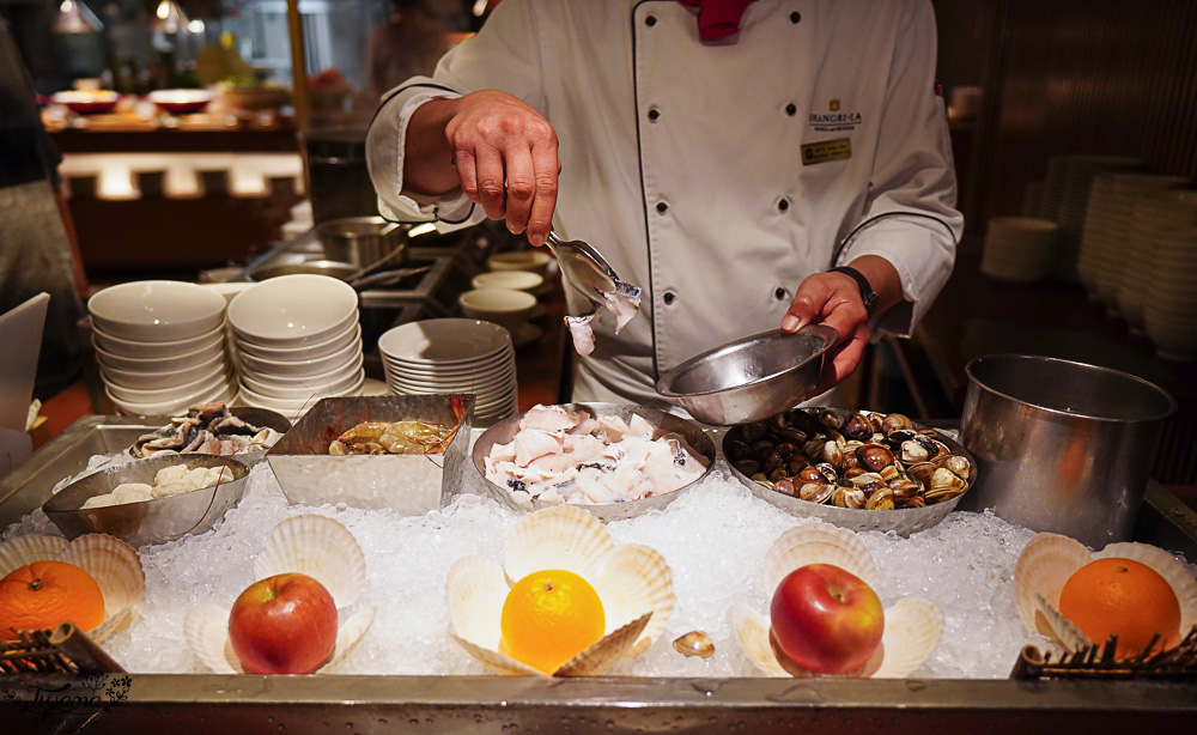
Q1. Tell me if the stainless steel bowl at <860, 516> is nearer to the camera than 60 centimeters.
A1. No.

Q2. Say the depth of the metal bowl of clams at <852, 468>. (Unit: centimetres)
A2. 81.4

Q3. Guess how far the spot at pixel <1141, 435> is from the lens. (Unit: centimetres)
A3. 73.3

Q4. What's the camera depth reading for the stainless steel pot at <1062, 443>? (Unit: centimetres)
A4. 75.1

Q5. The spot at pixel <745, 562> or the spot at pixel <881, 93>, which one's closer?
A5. spot at pixel <745, 562>

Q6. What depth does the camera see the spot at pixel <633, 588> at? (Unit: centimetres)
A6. 68.8

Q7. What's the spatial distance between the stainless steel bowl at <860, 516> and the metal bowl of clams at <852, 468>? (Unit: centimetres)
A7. 6.1

